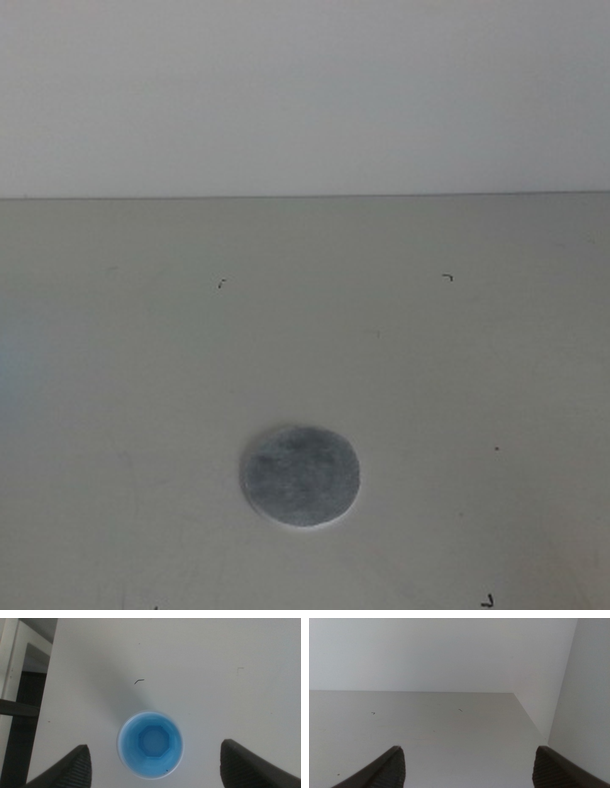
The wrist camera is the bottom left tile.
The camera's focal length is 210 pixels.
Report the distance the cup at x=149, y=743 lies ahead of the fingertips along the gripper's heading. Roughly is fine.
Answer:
about 17cm
